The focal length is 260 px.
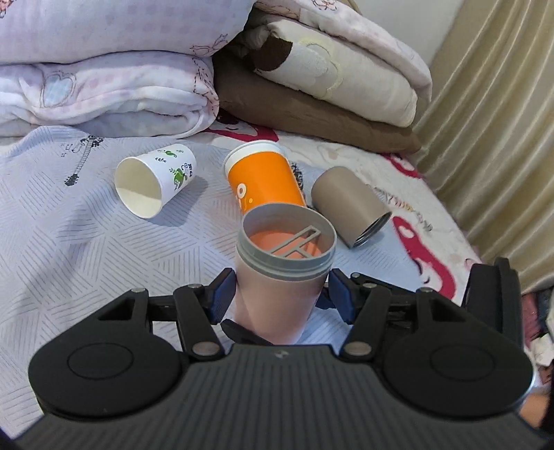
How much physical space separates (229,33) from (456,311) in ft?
1.413

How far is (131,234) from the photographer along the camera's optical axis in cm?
23.0

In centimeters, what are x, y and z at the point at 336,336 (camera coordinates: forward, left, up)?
(24.1, -5.8, -12.5)

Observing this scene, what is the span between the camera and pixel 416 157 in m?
1.146

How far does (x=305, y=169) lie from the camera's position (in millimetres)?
455

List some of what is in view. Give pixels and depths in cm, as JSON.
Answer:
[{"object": "orange paper cup", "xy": [263, 180], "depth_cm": 27.7}, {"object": "curtain", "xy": [492, 121], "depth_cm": 75.9}, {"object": "tan metal cup", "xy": [350, 204], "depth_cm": 32.7}, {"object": "white paper cup", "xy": [156, 180], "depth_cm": 22.2}]

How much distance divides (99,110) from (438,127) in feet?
4.241

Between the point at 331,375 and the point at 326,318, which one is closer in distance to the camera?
the point at 331,375

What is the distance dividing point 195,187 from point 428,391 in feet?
1.046

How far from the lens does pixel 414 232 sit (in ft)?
1.706

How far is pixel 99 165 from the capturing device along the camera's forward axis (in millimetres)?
266

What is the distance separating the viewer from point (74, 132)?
0.278 meters

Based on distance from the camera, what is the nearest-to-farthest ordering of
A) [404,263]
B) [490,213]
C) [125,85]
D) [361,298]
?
1. [361,298]
2. [125,85]
3. [404,263]
4. [490,213]

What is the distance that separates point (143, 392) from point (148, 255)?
0.679ft

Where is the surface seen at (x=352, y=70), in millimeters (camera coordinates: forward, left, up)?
(498, -161, 325)

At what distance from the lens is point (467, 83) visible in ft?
2.779

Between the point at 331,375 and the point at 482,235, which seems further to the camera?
the point at 482,235

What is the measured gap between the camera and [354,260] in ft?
1.110
